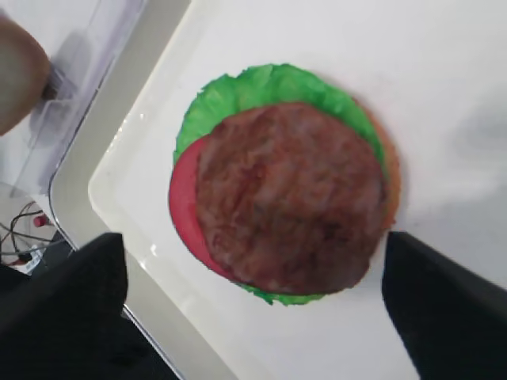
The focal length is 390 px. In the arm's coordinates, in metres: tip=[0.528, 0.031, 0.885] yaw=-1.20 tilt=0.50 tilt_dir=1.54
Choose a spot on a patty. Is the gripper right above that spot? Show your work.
Patty: at (294, 195)
Going straight down, the gripper lands at: (333, 195)
Gap right in the image ≈ 0.002 m
Gap up in the image ≈ 0.014 m
Image right, in the arm's axes = (cos(yaw), sin(yaw)) = (cos(-1.20), sin(-1.20)) = (0.362, -0.932)
Image up, in the arm's axes = (-sin(yaw), cos(yaw)) = (0.932, 0.362)
Move = gap right × image right + gap up × image up = 0.002 × (0.362, -0.932) + 0.014 × (0.932, 0.362) = (0.014, 0.003) m
Target = tip + move = (0.528, 0.031) + (0.014, 0.003) = (0.542, 0.034) m
Distance to move = √(0.014² + 0.003²) = 0.014 m
Lined up (within 0.02 m)? 0.014 < 0.02, so yes
